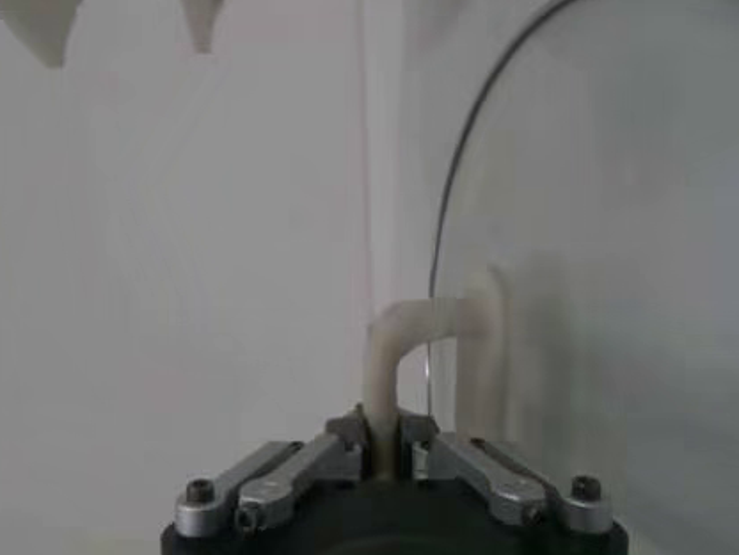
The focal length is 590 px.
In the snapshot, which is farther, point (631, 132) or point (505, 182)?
point (505, 182)

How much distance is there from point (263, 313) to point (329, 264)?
0.076 metres

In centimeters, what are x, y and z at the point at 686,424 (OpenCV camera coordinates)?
(7.8, 3.6, 14.6)

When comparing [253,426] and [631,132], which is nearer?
[631,132]

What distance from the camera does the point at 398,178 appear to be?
1.434ft

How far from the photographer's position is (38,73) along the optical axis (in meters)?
0.480

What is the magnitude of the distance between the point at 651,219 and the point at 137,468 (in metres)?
0.488

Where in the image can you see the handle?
[384, 349]

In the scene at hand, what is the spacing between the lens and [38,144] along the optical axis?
0.482 m

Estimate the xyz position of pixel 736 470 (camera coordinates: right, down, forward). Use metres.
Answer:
(0.082, 0.043, 0.132)

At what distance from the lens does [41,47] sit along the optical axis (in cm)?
21.4

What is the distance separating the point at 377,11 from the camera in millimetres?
474

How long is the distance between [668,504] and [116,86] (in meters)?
0.504

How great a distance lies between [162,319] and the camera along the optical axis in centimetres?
51.0

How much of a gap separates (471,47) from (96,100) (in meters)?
0.354

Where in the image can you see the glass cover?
[681, 297]

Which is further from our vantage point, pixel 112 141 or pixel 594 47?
pixel 112 141

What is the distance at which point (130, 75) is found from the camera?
497 mm

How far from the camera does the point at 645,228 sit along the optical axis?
0.526ft
